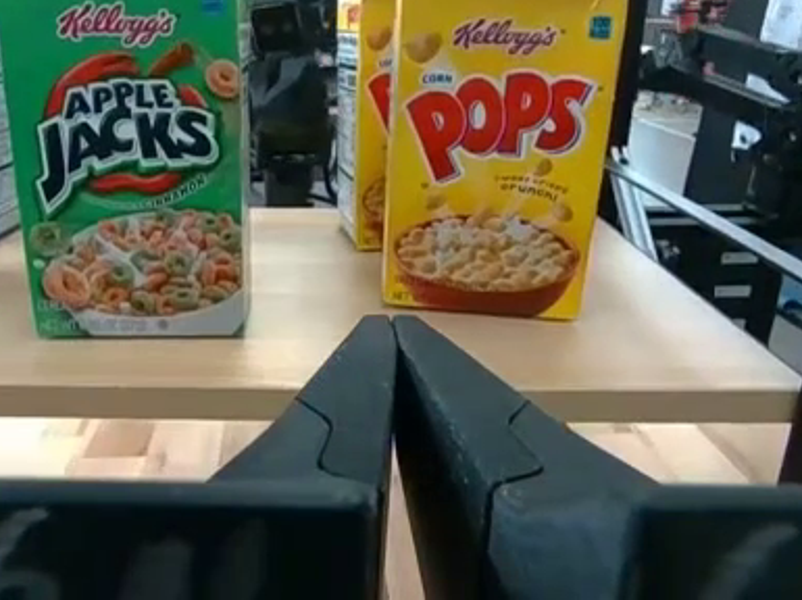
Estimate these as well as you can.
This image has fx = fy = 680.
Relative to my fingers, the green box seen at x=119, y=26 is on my left.
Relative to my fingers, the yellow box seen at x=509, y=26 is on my right.
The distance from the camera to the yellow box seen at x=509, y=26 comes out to 224 mm.
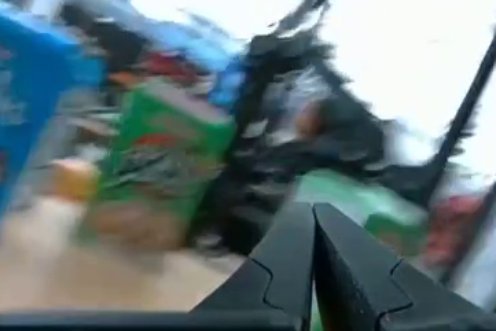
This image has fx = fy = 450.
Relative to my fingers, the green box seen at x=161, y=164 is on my left.
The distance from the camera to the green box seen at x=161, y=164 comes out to 313 mm.
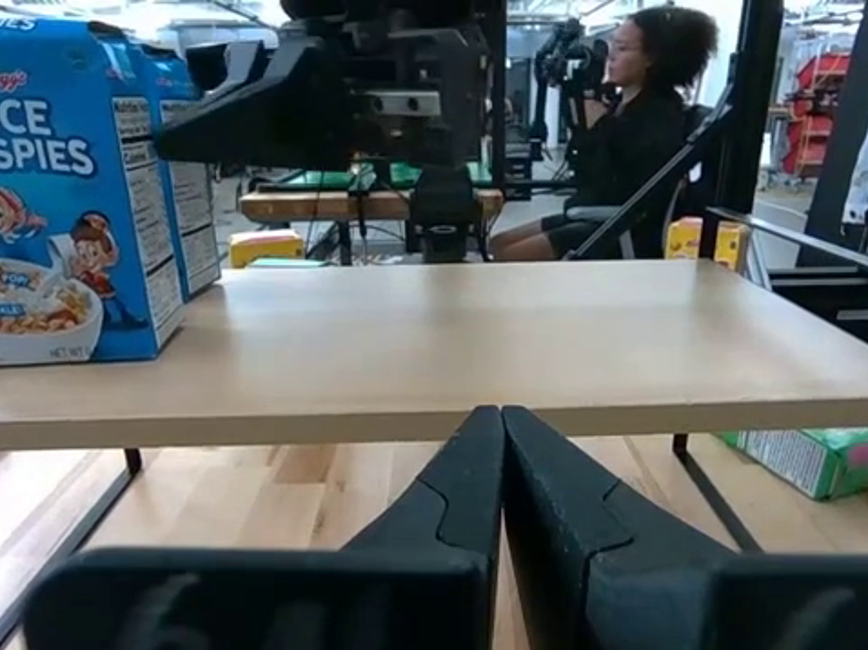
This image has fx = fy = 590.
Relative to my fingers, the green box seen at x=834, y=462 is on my right.
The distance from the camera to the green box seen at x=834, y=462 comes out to 362 mm.
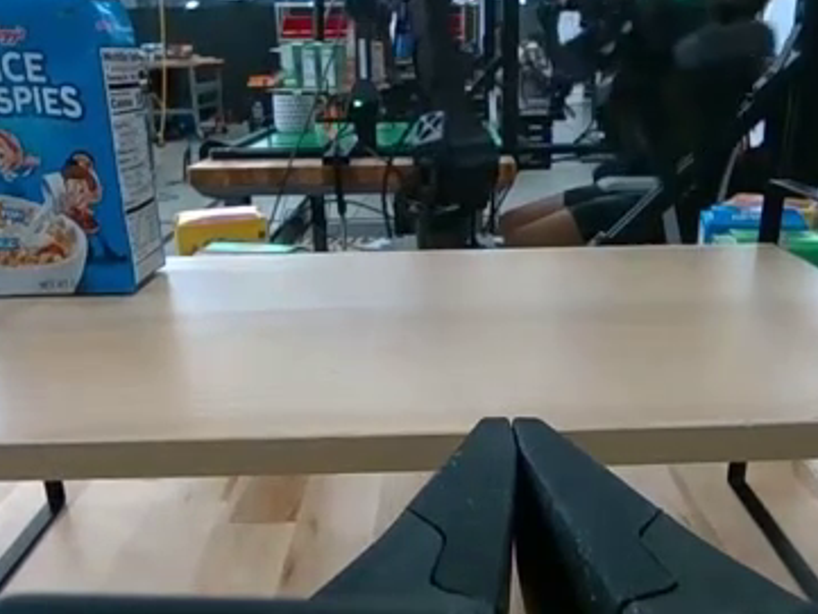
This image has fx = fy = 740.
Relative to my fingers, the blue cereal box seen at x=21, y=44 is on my left.
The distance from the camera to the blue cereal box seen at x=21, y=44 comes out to 279 mm.
